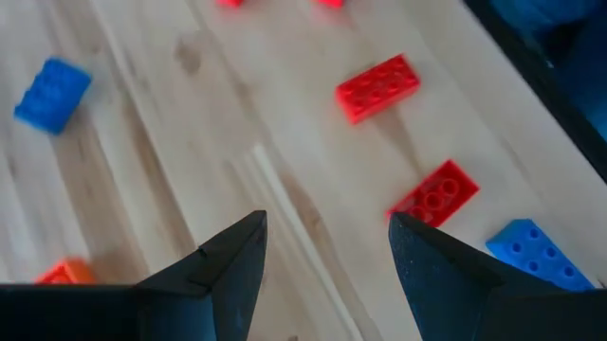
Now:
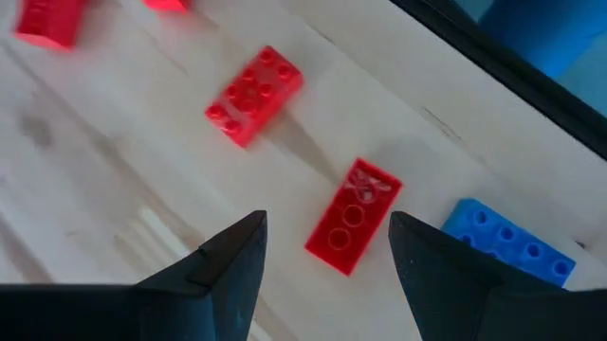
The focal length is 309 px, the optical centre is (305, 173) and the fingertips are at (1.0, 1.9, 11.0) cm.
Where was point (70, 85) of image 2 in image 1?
[227, 34]
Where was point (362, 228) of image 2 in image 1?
[438, 212]
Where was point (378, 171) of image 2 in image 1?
[462, 174]
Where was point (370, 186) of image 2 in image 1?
[452, 183]
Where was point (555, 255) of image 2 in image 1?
[585, 280]
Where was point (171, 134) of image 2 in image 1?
[298, 97]
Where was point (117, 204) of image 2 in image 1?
[236, 135]
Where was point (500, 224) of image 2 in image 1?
[547, 243]
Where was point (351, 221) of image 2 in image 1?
[430, 204]
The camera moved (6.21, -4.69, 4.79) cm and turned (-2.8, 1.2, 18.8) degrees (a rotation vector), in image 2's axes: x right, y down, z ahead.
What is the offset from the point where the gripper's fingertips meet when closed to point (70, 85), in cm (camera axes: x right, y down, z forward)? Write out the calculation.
Match in image 1: (227, 34)
Lens distortion: small
Without the rotation = (227, 34) rotated by (2.8, -1.2, -18.8) degrees = (174, 50)
Disparity in x = 174 - 70 = 104 px
Pixels from centre = 174 - 305 = -131 px
Depth = (focal length * move right - pixels from centre * move ahead) / disparity = (309 * 6.21 - (-131) * 4.79) / 104 = (1918.89 - (-627.49)) / 104 = 2546.38 / 104 = 24.5 cm
Right of the camera ~ -18.9 cm
Down from the camera ~ -7.1 cm
From the fingertips = (right, down, depth) - fingertips = (-18.9, -7.1, 24.5) - (1.0, 1.9, 11.0) = (-19.9, -9.0, 13.5) cm
Would the fingertips close on that exact spot? no
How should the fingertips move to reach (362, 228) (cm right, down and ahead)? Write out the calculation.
Match in image 1: (438, 212)
Lens distortion: small
Without the rotation = (438, 212) rotated by (2.8, -1.2, -18.8) degrees = (433, 153)
Disparity in y = 153 - 228 = -75 px
Pixels from centre = 153 - 173 = -20 px
Depth = (focal length * move down - pixels from centre * move ahead) / disparity = (309 * (-4.69) - (-20) * 4.79) / (-75) = (-1449.21 - (-95.8)) / (-75) = -1353.41 / (-75) = 18.0 cm
Right of the camera = (x - centre x) * depth / focal length = (362 - 305) * 18.0 / 309 = 3.3 cm
Down from the camera = (y - centre y) * depth / focal length = (228 - 173) * 18.0 / 309 = 3.2 cm
From the fingertips = (right, down, depth) - fingertips = (3.3, 3.2, 18.0) - (1.0, 1.9, 11.0) = (2.3, 1.3, 7.0) cm
Would the fingertips close on that exact spot? no
